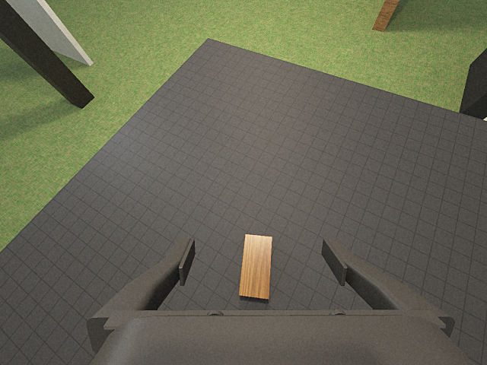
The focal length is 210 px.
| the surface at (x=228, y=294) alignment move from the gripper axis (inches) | left: 1.3, down: 9.3 |
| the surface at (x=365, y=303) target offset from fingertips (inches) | right: 8.1, down: 9.2, forward: 7.2 |
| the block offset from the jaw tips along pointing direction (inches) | 8.3 |
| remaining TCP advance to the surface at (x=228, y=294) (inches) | 8.2 |
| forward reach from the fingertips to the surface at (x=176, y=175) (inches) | 14.8 |
